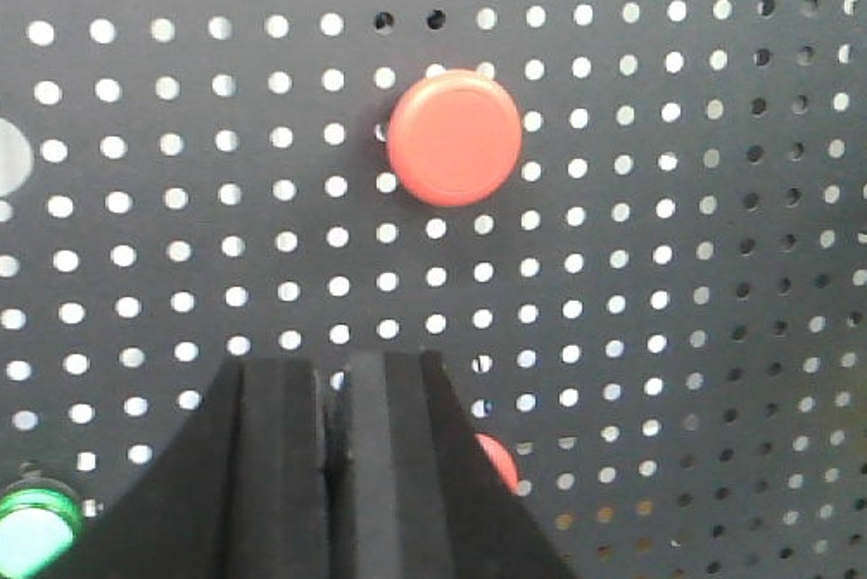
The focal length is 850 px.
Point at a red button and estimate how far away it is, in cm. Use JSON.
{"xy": [455, 130], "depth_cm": 24.2}
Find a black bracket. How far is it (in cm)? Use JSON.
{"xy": [297, 522], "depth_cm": 8.2}
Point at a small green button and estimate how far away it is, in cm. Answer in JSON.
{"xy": [35, 522], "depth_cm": 25.0}
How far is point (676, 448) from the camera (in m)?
0.31
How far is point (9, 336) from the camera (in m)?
0.25
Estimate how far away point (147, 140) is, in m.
0.24
